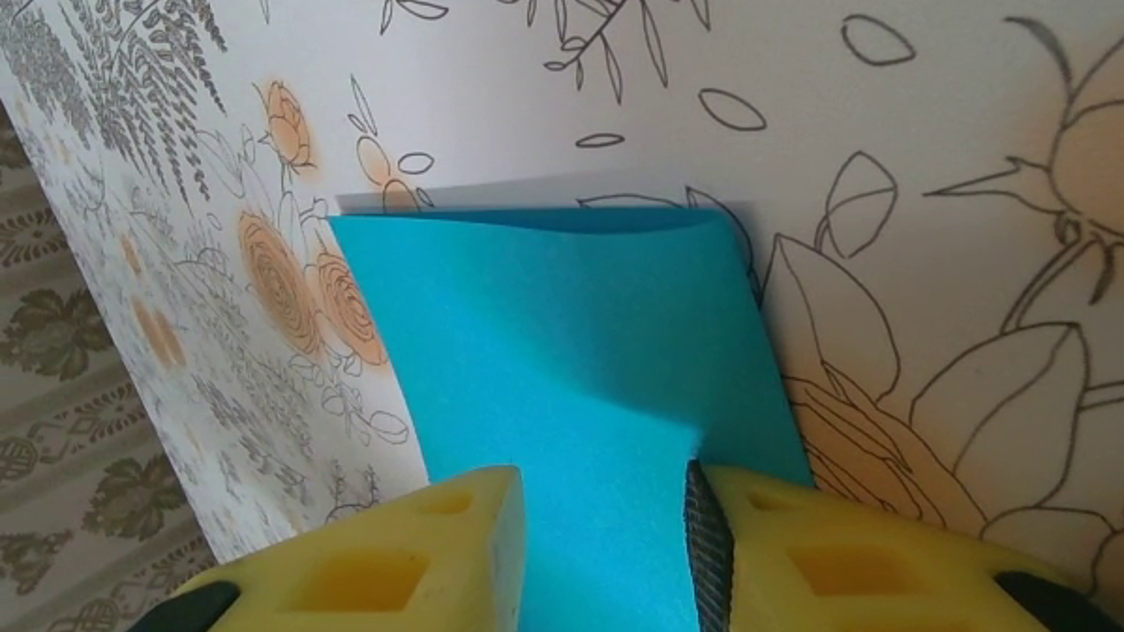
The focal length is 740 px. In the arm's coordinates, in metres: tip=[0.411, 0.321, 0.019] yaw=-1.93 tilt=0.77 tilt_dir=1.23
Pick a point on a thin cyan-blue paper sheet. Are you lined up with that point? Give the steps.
Thin cyan-blue paper sheet: at (586, 347)
Where the gripper would land if lowered vertically: (649, 466)
Error right in the image ≈ -0.011 m
Error up in the image ≈ 0.014 m
Image right, in the arm's axes = (cos(yaw), sin(yaw)) = (cos(-1.93), sin(-1.93)) = (-0.352, -0.936)
Image up, in the arm's axes = (-sin(yaw), cos(yaw)) = (0.936, -0.352)
Move = error right * image right + error up * image up = -0.011 * (-0.352, -0.936) + 0.014 * (0.936, -0.352) = (0.017, 0.005) m
Goal = tip + move = (0.411, 0.321) + (0.017, 0.005) = (0.428, 0.326) m
Distance to move = sqrt(0.017^2 + 0.005^2) = 0.018 m
Lined up (within 0.02 m)? 0.018 < 0.02, so yes
